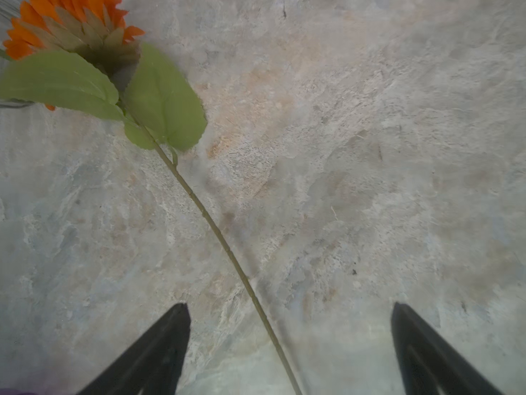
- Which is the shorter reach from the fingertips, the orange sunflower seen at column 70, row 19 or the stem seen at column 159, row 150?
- The stem.
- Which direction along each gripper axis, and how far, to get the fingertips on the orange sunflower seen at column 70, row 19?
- 0.179 m to the left, 0.108 m up, 0.161 m forward.
